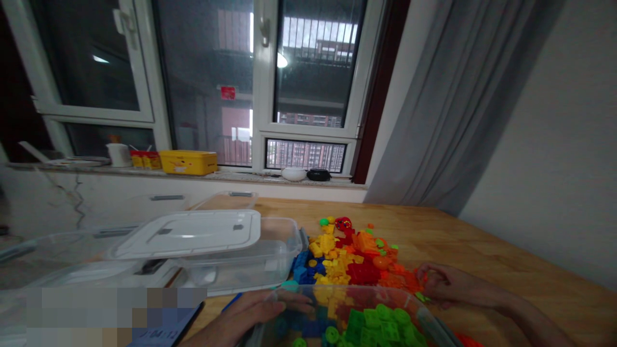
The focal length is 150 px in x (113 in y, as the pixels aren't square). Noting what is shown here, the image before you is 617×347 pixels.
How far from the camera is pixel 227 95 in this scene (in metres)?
0.854

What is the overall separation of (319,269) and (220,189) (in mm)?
584

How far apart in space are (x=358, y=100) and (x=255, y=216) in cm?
92.4

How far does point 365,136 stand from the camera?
32.38 inches

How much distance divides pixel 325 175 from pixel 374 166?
275 mm

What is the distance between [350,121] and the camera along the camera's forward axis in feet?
2.949

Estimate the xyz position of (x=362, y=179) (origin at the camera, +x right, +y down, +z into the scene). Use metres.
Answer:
(0.283, 0.039, 0.886)

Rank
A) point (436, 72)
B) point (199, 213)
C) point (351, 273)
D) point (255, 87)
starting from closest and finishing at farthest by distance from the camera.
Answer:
point (351, 273) → point (199, 213) → point (436, 72) → point (255, 87)

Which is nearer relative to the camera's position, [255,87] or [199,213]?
[199,213]

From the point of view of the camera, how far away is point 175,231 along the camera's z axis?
33.0 cm

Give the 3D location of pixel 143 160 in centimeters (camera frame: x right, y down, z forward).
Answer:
(-90.6, -10.2, 82.7)

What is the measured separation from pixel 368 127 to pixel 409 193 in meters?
0.539

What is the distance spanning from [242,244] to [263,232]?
6.67 inches

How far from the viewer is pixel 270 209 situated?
29.44 inches

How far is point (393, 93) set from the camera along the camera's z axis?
29.24 inches

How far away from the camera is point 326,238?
0.482 metres

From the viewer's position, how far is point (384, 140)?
79.5 centimetres

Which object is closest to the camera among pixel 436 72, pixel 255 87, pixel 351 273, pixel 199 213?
pixel 351 273

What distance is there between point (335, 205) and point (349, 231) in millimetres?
274

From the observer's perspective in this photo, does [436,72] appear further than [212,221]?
Yes

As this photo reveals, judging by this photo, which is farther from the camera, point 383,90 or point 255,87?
point 255,87

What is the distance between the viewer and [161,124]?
0.865 m

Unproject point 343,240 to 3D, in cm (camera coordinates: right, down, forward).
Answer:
(10.3, 29.5, 51.6)
